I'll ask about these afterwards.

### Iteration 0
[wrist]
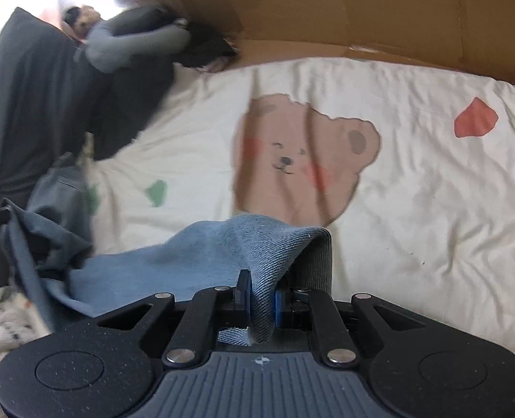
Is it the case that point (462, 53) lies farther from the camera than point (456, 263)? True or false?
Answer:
true
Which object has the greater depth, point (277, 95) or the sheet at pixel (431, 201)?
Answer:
point (277, 95)
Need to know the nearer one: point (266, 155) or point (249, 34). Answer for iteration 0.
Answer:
point (266, 155)

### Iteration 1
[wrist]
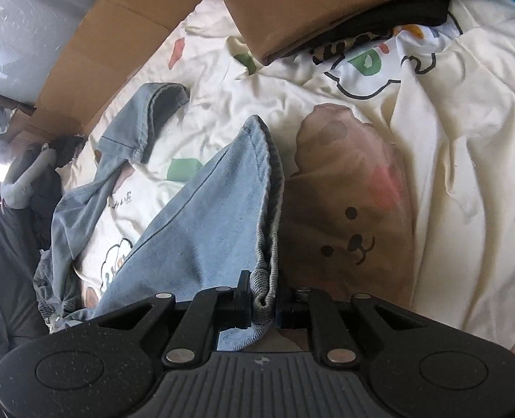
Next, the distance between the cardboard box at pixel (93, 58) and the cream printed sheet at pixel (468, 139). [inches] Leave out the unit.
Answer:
31.5

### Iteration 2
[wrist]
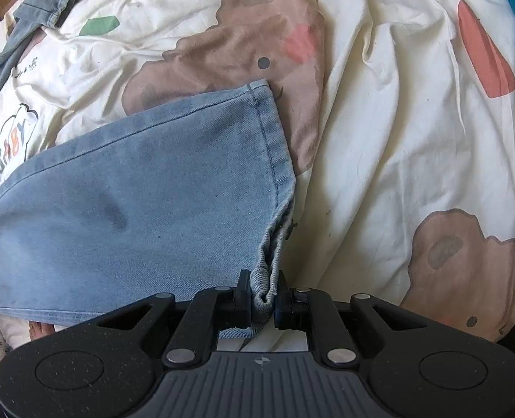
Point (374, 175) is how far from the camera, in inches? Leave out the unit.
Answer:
7.7

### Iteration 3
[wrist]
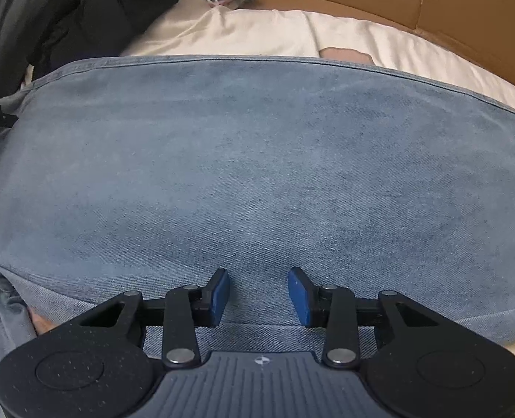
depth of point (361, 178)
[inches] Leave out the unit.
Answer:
7.0
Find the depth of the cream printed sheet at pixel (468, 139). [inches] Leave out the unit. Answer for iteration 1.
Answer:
6.3
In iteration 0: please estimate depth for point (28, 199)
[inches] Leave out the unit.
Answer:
21.4
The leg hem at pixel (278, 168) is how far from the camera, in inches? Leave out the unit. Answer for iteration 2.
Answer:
7.2
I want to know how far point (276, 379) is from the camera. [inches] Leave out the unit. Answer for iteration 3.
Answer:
1.9
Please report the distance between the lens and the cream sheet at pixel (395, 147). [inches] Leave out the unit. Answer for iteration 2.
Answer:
7.4
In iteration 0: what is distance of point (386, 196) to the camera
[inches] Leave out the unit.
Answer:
10.3
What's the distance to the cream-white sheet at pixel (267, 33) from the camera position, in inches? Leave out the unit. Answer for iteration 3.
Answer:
11.2
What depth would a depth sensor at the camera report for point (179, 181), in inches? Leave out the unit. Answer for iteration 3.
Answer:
7.5
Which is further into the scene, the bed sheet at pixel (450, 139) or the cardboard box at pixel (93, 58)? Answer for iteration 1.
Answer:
cardboard box
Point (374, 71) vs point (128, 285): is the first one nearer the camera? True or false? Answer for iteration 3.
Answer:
false
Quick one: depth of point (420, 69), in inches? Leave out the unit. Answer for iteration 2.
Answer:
7.0
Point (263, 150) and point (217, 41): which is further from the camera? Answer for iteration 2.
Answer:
point (217, 41)
